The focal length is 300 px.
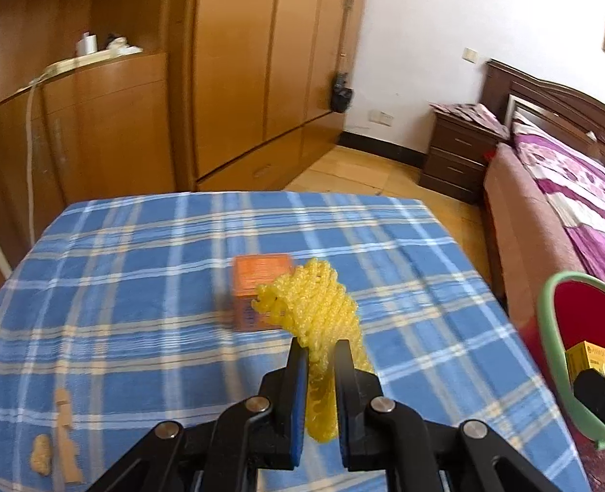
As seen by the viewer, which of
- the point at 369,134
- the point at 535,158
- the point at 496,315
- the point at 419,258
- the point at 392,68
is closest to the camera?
the point at 496,315

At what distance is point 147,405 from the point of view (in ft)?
0.56

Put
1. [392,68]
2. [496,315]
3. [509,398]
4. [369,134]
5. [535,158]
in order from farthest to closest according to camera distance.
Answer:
[369,134]
[392,68]
[535,158]
[496,315]
[509,398]

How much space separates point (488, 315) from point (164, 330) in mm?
312

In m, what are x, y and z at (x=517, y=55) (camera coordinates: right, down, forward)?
(1.387, -1.330, 1.297)

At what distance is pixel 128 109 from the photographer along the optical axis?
0.61m

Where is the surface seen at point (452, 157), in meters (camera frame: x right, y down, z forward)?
(0.906, -0.565, 1.616)

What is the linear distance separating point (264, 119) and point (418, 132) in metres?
1.34

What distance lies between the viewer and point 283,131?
128.2 cm

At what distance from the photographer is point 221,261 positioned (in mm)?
293

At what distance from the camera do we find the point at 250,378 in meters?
0.20

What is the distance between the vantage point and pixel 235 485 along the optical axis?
44mm

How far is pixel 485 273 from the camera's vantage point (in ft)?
3.95

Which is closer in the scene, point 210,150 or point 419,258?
point 419,258

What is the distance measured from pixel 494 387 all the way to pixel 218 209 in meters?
0.36

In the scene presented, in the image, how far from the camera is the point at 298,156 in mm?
1559

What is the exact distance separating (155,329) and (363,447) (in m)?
0.21

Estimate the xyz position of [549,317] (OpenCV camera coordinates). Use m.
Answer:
(0.258, 0.069, 0.227)

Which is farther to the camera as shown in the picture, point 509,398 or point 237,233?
point 237,233

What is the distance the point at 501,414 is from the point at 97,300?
37.7 cm

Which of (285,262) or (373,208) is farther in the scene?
(373,208)

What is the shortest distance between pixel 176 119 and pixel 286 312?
814 millimetres

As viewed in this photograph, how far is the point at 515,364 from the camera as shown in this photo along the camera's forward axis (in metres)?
0.21
